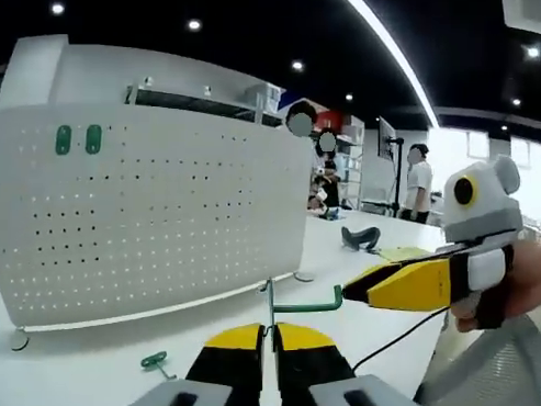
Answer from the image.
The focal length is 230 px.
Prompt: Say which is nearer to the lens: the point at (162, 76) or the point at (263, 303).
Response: the point at (263, 303)

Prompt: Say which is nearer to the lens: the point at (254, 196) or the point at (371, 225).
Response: the point at (254, 196)

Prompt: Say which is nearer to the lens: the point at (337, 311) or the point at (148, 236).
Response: the point at (148, 236)

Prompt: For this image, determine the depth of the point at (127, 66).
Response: 2056 mm

